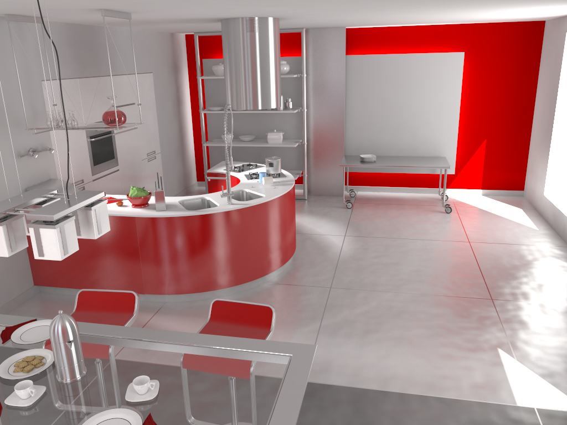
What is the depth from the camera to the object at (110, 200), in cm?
486.8
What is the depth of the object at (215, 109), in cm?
766.6
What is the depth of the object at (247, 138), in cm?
790.0
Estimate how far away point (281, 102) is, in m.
7.317
